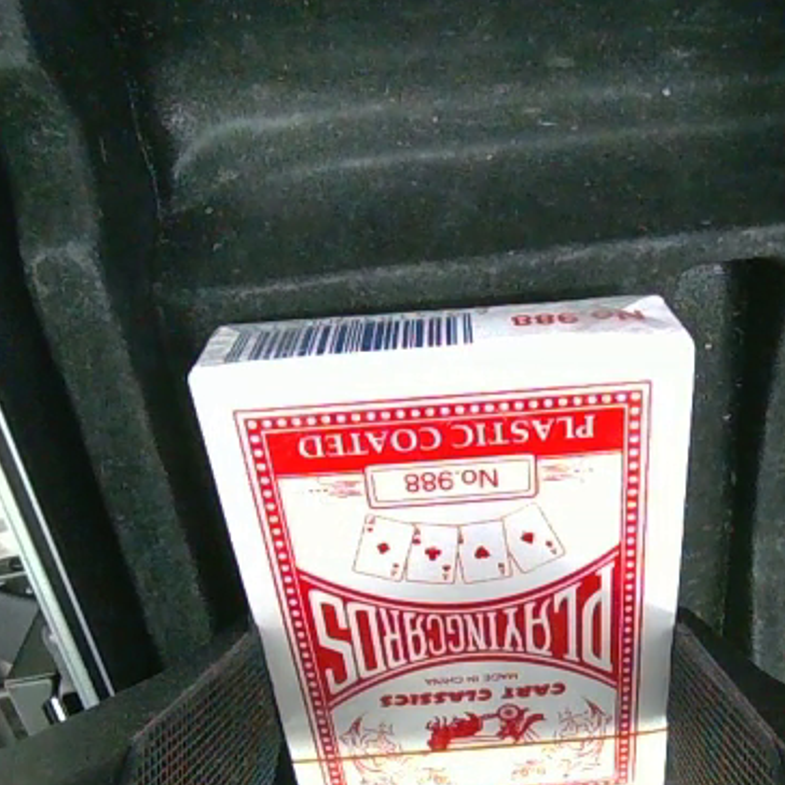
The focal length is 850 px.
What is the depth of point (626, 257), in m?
0.129
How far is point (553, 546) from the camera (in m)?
0.122
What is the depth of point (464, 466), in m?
0.114
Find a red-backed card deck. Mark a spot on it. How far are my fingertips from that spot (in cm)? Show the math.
Where the fingertips would meet: pixel (475, 624), depth: about 14.9 cm
Red-backed card deck: pixel (451, 486), depth: about 11.6 cm
Ahead = object depth - fingertip depth = 11.6 - 14.9 = -3.3 cm
Right of the fingertips: about -0.2 cm
Down from the fingertips: about -2.3 cm
Distance = sqrt(ahead^2 + right^2 + down^2) = sqrt((-3.3)^2 + (-0.2)^2 + (-2.3)^2) = 4.0 cm
